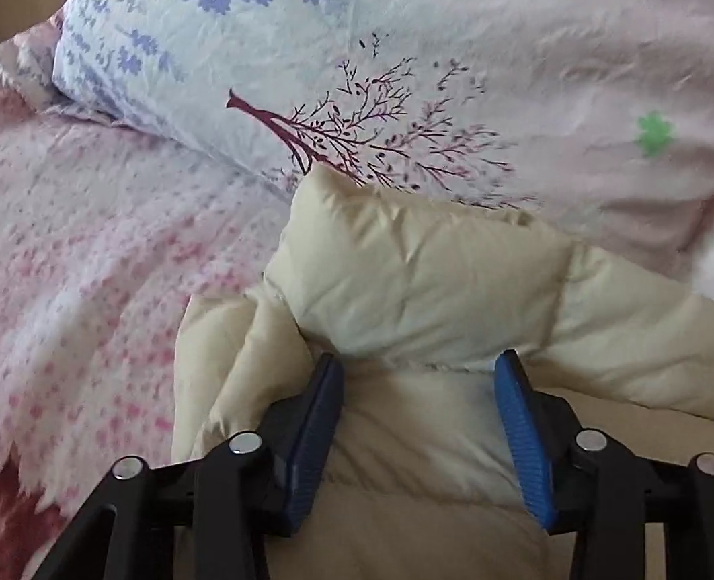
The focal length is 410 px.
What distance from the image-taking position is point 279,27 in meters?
0.127

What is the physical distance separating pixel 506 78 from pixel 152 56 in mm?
145

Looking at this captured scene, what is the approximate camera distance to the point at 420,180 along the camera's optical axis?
0.506 feet

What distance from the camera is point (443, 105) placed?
0.137m

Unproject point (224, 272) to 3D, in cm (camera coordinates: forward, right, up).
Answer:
(16.9, -5.6, 0.7)

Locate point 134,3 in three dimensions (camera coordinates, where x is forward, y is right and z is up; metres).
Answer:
(0.129, -0.103, 0.119)

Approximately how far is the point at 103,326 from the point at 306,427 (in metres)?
0.103

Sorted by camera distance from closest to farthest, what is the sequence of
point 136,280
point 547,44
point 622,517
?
point 622,517 → point 547,44 → point 136,280

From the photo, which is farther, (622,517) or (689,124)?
(689,124)

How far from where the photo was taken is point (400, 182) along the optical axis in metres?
0.156

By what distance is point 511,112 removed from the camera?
136 millimetres

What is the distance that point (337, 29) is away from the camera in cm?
12.6

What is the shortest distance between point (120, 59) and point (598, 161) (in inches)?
8.46

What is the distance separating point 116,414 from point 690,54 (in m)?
0.270

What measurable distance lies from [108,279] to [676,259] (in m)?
0.321

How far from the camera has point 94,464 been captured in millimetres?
112

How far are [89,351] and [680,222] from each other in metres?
0.288

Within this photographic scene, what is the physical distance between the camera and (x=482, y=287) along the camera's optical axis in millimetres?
110

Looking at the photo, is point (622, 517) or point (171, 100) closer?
point (622, 517)

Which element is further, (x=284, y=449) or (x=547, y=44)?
(x=547, y=44)

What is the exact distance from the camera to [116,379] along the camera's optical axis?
0.131 metres

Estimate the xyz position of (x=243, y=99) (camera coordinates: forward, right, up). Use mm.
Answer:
(146, -47, 73)

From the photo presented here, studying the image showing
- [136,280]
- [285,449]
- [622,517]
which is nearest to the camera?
[622,517]
